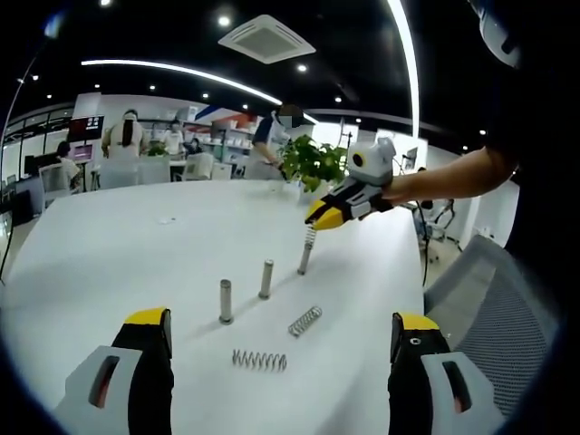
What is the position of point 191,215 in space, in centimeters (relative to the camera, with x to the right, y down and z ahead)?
(-27.3, -2.7, 51.0)

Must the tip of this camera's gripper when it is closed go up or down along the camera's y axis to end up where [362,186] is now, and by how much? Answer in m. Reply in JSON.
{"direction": "up", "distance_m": 0.126}

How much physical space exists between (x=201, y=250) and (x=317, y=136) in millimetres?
5573

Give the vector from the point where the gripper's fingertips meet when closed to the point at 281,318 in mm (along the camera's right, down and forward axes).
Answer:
(-9, 58, 100)

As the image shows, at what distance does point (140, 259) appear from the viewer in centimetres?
25.8

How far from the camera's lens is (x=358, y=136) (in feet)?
14.984

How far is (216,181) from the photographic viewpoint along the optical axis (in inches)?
45.64

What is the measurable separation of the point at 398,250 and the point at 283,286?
0.394 m

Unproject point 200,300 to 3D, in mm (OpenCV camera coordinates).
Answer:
(-110, 99, 217)

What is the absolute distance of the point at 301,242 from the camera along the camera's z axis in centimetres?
45.2

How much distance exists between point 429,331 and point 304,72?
168.66 inches

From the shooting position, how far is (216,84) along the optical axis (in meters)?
3.798

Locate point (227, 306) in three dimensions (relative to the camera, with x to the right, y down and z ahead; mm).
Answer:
(-62, 89, 187)

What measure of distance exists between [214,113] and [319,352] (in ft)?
18.393

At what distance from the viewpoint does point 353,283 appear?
0.312 meters

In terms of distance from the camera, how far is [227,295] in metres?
0.182

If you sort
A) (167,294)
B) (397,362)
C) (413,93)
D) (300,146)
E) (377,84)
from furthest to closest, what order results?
1. (377,84)
2. (413,93)
3. (300,146)
4. (167,294)
5. (397,362)

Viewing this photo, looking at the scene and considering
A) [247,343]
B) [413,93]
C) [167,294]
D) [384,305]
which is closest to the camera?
[247,343]

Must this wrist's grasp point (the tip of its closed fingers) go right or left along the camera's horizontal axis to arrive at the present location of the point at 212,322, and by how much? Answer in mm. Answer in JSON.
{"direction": "left", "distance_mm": 87}

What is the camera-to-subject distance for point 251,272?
304mm

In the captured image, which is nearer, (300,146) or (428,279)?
(300,146)

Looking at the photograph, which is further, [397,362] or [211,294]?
[211,294]

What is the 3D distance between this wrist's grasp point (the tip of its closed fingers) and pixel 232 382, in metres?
0.097

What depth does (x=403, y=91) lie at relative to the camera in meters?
2.518

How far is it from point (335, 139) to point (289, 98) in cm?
172.0

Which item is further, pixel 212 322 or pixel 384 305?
pixel 384 305

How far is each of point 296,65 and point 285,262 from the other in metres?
3.952
